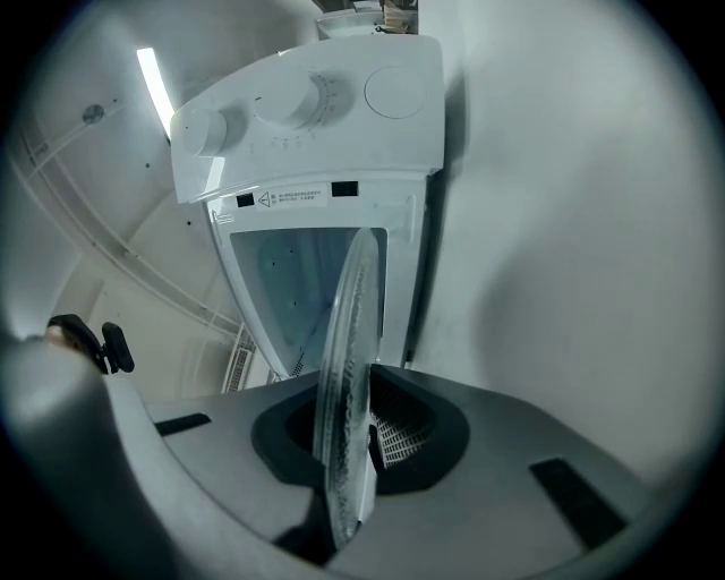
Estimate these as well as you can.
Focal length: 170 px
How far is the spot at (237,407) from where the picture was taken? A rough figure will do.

About 5 centimeters

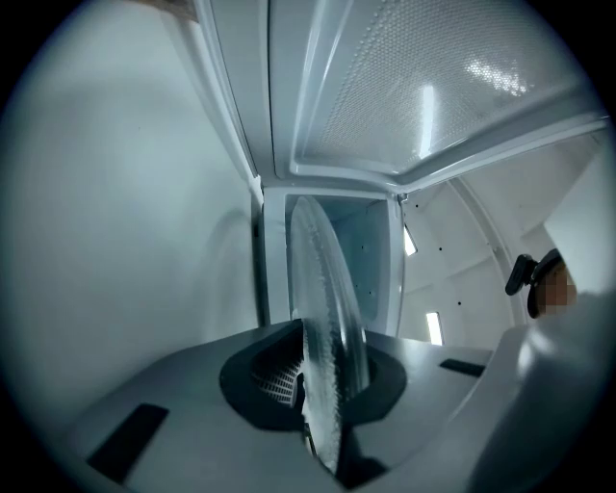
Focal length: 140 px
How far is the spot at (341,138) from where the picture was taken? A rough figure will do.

About 11 centimeters

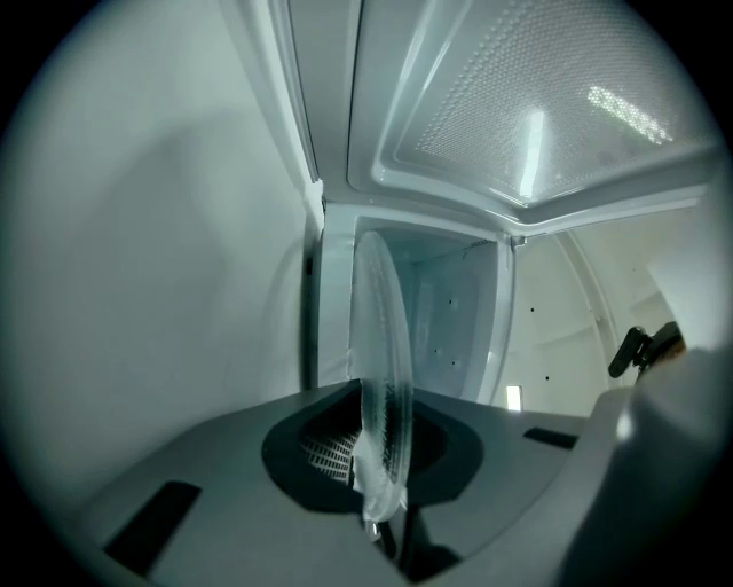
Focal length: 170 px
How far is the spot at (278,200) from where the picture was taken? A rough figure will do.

About 9 centimeters

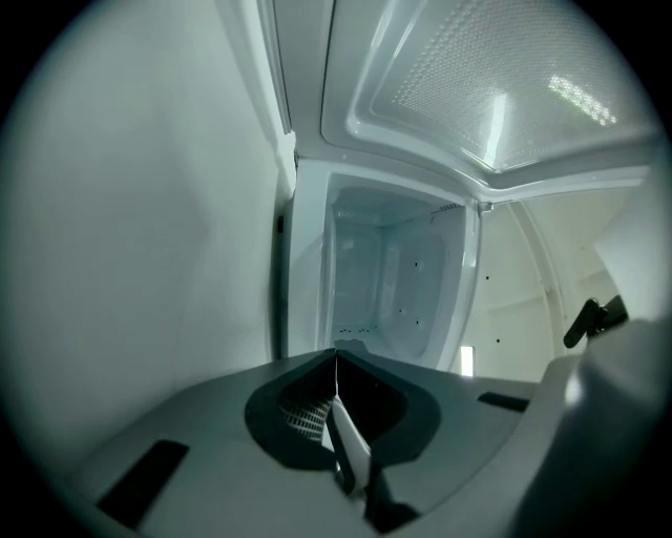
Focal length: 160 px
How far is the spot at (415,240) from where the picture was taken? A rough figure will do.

About 28 centimeters

